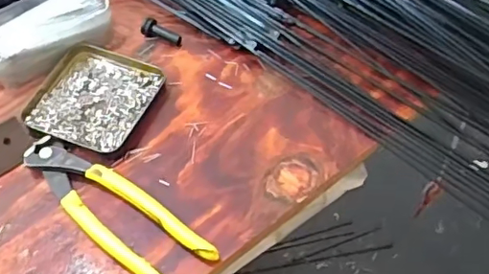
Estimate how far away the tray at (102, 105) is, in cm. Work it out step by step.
Edges: (22, 118), (165, 77)
Actual size ≈ 12.7 cm
Size in the image = √((165 − 22)² + (118 − 77)²) = 149 px
Focal length ≈ 540 px
Depth = focal length × actual size ÷ size in the image = 540 × 12.7 ÷ 149 = 46.0 cm
